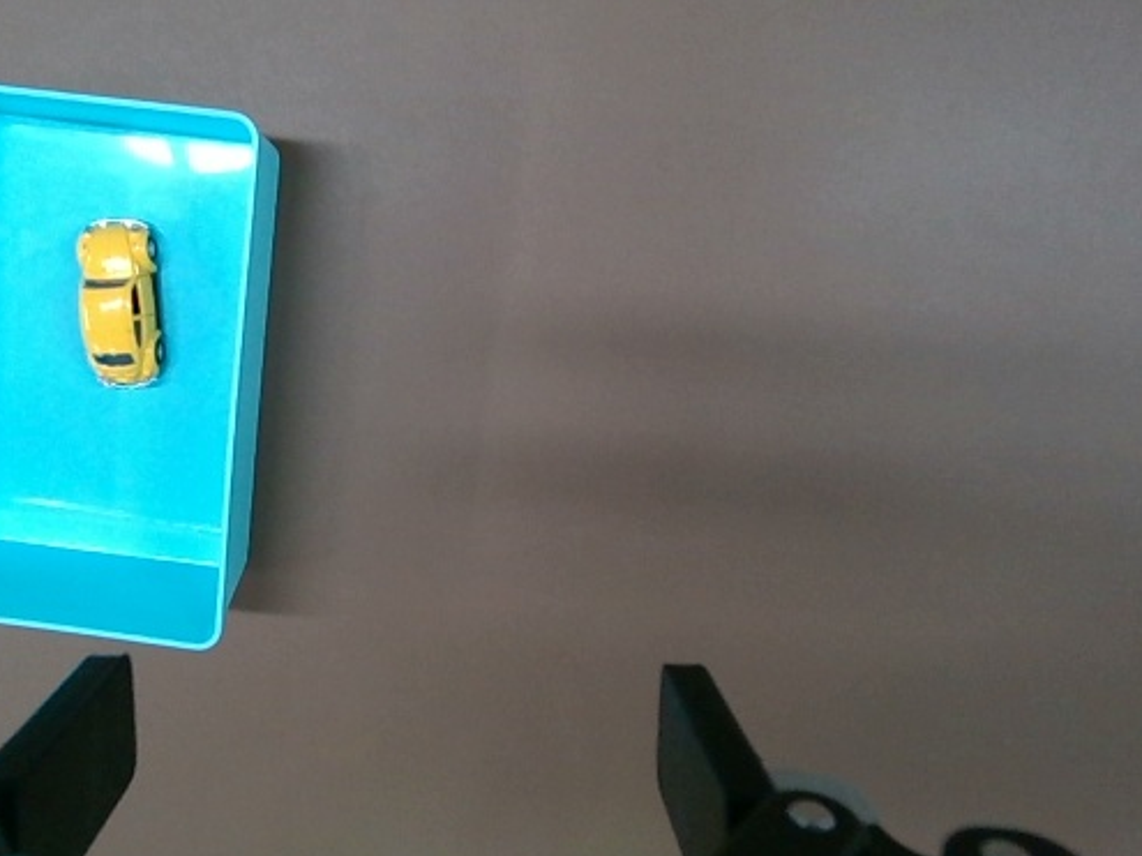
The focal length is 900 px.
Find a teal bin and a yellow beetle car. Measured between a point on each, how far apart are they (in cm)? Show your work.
Teal bin: pixel (14, 492), depth ~ 63.7 cm
Yellow beetle car: pixel (116, 250), depth ~ 57.8 cm
Offset in the image plane ~ 19.1 cm
Depth offset = 63.7 - 57.8 = 5.9 cm
Distance = sqrt(offset in the image plane**2 + depth offset**2) = sqrt(19.1**2 + 5.9**2) = 20.0 cm
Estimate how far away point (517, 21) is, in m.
0.57
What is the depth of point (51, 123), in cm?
59.3
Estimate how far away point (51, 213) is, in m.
0.60
